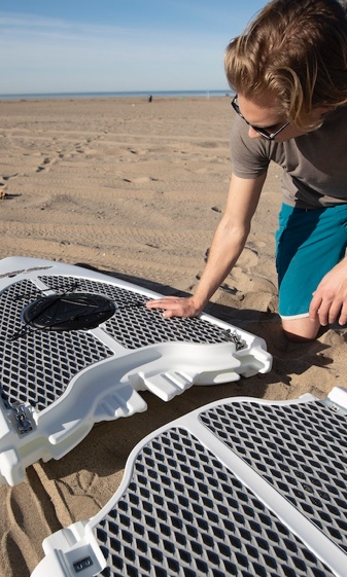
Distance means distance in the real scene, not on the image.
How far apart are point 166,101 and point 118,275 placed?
1962cm

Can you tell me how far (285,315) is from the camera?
2.27 meters

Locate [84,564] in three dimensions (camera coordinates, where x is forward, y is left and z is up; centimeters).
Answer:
(87, 17, -52)

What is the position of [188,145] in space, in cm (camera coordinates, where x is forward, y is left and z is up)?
(656, -20, 187)

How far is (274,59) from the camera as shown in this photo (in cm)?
134

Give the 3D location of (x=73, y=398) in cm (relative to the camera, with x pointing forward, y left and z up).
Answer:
(137, 29, -32)

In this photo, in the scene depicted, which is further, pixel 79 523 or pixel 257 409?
pixel 257 409

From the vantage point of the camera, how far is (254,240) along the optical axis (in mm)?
3289

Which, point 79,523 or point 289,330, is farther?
point 289,330

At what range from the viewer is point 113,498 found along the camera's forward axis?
1.02 meters

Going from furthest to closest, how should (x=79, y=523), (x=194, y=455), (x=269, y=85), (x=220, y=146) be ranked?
(x=220, y=146), (x=269, y=85), (x=194, y=455), (x=79, y=523)

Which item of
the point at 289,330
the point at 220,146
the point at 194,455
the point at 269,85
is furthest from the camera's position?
the point at 220,146

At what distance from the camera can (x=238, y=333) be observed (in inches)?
70.3

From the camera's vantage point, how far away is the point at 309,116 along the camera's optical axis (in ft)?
4.66

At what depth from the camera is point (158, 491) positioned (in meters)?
1.04

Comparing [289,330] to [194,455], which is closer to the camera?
[194,455]

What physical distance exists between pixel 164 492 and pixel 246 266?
201cm

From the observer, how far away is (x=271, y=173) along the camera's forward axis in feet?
16.6

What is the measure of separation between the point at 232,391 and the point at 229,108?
13.7m

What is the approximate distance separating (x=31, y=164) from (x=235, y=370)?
4.50m

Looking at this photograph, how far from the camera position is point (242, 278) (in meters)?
2.76

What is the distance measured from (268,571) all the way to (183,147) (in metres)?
6.03

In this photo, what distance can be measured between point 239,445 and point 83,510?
451mm
